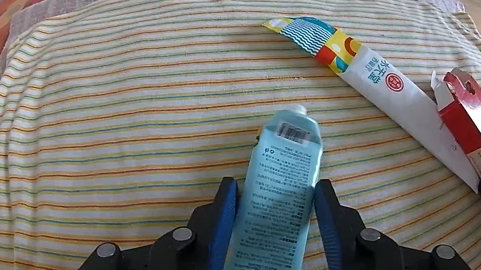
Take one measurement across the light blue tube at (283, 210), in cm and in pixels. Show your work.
Physical size: about 3.3 cm
Opposite edges: (240, 200), (310, 217)
Size in the image = sqrt((310 - 240)^2 + (217 - 200)^2) = 72 px
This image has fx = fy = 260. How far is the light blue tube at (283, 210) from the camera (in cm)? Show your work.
Depth = focal length * physical size / size in the image = 260 * 3.3 / 72 = 11.9 cm
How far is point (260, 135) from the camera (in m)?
0.12
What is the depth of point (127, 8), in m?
0.18
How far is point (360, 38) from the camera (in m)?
0.20
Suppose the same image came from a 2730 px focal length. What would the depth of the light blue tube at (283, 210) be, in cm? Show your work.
Depth = focal length * physical size / size in the image = 2730 * 3.3 / 72 = 125.1 cm
